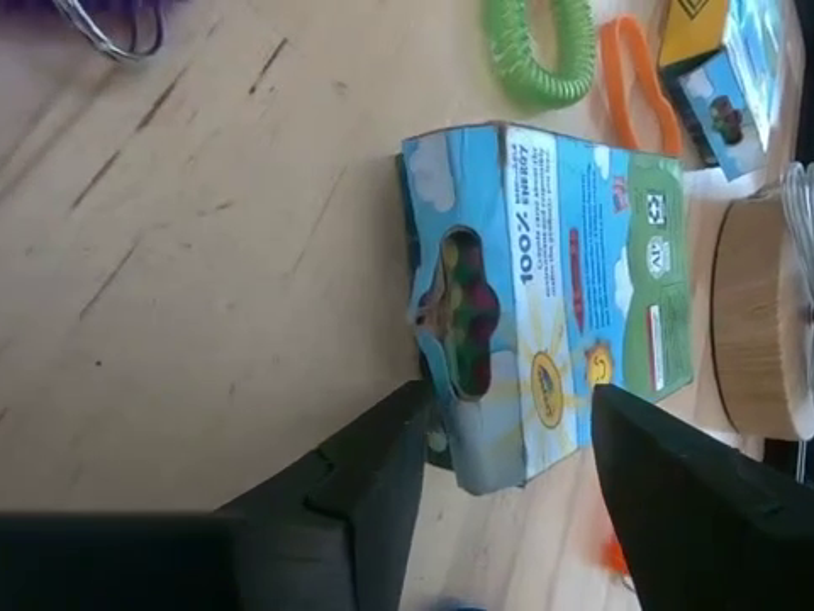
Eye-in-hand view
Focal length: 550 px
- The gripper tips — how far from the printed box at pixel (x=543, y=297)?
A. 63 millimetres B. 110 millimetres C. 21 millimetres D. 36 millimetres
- C. 21 millimetres
